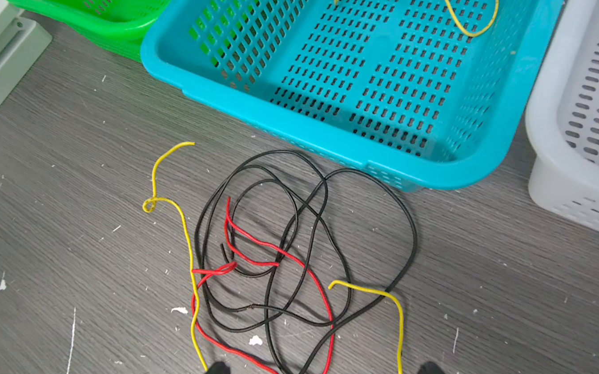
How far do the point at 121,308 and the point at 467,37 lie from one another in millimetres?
403

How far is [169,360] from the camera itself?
0.821ft

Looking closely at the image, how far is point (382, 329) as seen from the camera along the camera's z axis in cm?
21.5

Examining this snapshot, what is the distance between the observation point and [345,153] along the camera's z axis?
0.530ft

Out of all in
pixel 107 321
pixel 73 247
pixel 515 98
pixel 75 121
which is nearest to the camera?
pixel 515 98

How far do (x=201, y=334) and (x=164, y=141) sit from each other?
198 mm

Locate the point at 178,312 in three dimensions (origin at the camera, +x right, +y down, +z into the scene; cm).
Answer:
(-10.2, 10.2, 26.4)

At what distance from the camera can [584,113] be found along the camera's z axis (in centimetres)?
23.0

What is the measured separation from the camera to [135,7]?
17.48 inches

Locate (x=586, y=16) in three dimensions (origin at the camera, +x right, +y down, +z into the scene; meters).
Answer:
(0.158, -0.087, 0.154)

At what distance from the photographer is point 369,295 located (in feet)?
0.74

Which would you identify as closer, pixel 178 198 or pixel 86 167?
pixel 178 198

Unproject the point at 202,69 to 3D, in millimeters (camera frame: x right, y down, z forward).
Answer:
(-82, -93, 275)

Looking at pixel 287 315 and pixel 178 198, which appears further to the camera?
pixel 178 198

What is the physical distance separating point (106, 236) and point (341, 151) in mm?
270

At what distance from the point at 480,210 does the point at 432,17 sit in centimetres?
20.1

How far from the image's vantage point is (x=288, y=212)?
10.74 inches

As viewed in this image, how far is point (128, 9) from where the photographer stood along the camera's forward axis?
0.45 meters

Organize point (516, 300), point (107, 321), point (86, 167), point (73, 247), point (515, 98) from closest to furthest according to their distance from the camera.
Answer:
point (515, 98) < point (516, 300) < point (107, 321) < point (73, 247) < point (86, 167)

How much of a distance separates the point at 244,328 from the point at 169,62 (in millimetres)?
200

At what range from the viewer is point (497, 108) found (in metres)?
0.14

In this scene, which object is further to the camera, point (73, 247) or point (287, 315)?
point (73, 247)

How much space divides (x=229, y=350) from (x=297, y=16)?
1.041 ft
